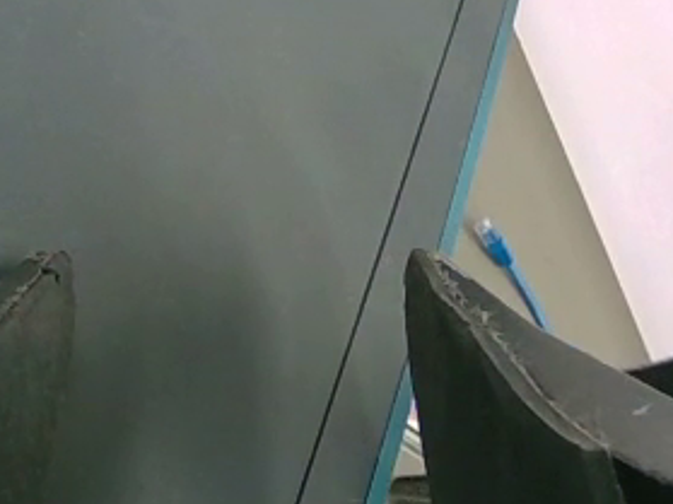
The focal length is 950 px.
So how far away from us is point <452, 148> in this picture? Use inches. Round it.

Maybe 9 inches.

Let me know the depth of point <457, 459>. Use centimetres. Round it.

Around 12 centimetres.

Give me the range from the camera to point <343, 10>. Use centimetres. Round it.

Roughly 22 centimetres from the viewpoint.

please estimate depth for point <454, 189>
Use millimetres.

The depth is 234 millimetres.

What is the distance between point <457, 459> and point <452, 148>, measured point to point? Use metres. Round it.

roughly 0.13 metres

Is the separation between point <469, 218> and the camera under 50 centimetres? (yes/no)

No.

